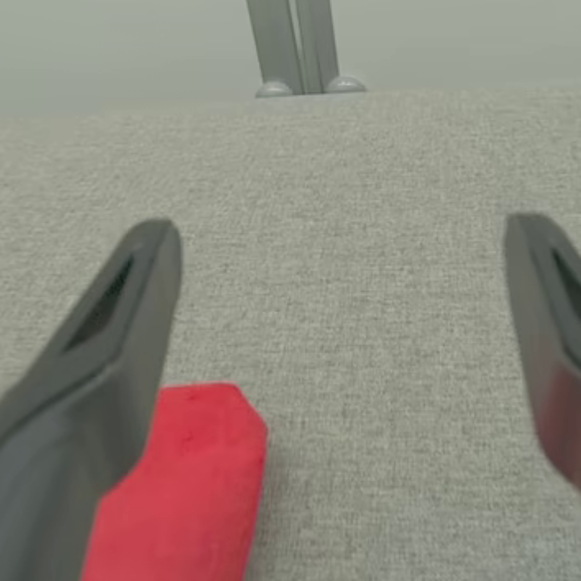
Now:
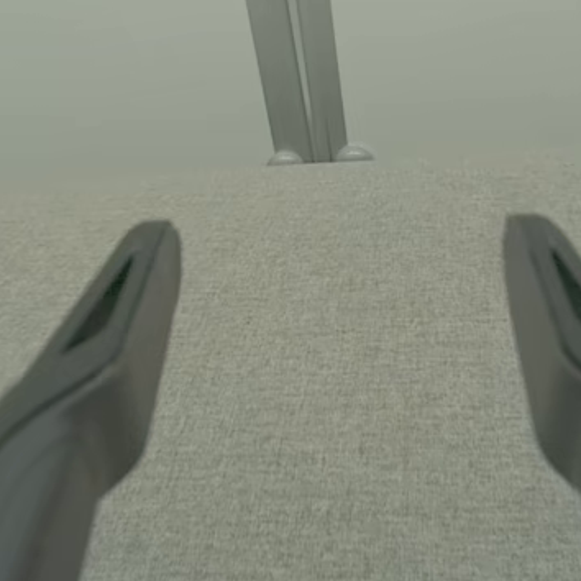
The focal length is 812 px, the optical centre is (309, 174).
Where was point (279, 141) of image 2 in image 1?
[267, 68]
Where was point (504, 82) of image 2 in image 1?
[504, 9]
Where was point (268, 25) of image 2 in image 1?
out of view
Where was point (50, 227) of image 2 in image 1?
[16, 165]
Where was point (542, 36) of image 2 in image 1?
out of view
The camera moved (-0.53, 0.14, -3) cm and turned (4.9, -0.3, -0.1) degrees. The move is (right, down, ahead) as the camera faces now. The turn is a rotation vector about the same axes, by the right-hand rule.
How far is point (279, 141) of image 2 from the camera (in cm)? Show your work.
Same point in image 1: (267, 68)
Lens distortion: small
Corrected for the turn = (267, 68) rotated by (-4.9, 0.3, 0.1) degrees = (272, 138)
Shift in x = 272 - 279 = -7 px, too small to triangulate
Depth ≈ 80.1 cm
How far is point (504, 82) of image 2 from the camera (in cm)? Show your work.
Same point in image 1: (504, 9)
Lens distortion: small
Corrected for the turn = (504, 9) rotated by (-4.9, 0.3, 0.1) degrees = (506, 80)
Shift in x = 506 - 504 = 2 px, too small to triangulate
Depth ≈ 73.8 cm
